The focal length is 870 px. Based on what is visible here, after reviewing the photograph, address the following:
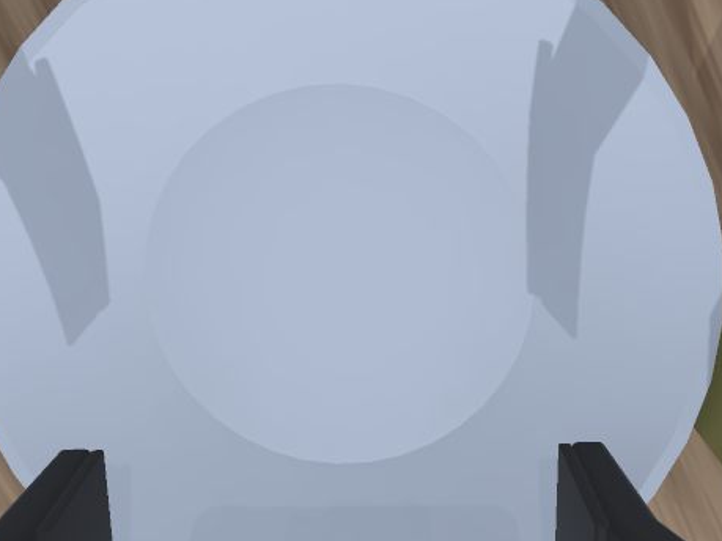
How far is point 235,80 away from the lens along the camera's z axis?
17.2 centimetres

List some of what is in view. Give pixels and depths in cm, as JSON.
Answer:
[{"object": "plate", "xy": [335, 260], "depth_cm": 18.2}]

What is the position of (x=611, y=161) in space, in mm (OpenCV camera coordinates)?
(48, -21, 163)

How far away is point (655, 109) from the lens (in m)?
0.154

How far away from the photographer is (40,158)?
168 mm

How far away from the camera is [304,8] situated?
162mm

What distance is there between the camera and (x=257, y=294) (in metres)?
0.185

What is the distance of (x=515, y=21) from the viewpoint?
0.156 meters

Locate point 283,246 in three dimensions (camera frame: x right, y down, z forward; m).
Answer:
(-0.016, -0.005, 0.182)

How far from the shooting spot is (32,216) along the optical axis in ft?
0.562

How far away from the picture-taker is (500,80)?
165mm
